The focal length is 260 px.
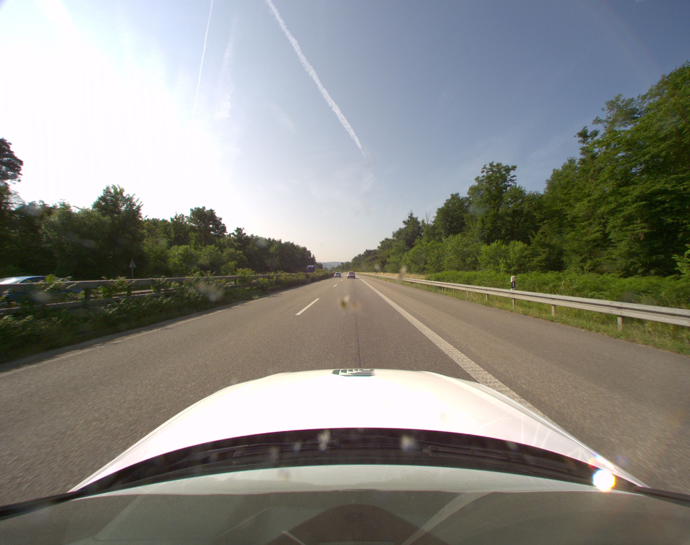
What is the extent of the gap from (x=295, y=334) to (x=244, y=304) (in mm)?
7526

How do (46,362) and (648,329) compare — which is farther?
(648,329)

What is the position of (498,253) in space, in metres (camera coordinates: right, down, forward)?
(15.48, -1.82, 26.83)

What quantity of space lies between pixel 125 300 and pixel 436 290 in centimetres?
1697

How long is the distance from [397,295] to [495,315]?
830 centimetres

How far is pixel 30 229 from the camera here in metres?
30.5

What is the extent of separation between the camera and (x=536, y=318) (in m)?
8.23

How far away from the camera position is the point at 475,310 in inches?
397

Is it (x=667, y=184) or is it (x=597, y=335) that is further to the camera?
(x=667, y=184)

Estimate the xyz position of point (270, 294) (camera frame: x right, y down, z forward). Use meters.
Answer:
(-5.88, 1.70, 19.00)

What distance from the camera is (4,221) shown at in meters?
29.9

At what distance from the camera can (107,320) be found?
6.89 metres

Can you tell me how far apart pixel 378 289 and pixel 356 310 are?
39.1 feet

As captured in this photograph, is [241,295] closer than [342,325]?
No

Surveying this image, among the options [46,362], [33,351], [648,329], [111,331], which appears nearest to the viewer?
[46,362]

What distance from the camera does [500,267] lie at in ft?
81.6

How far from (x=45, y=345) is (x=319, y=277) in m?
44.5

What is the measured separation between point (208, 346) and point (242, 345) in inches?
26.2

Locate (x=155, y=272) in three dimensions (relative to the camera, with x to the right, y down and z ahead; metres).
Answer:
(-32.97, 0.20, 43.75)

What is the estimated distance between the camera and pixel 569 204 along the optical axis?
3420cm

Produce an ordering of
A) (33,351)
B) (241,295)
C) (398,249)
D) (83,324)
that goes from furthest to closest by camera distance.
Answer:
1. (398,249)
2. (241,295)
3. (83,324)
4. (33,351)

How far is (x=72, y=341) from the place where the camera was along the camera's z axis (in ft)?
19.2

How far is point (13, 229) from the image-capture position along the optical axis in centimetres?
2914
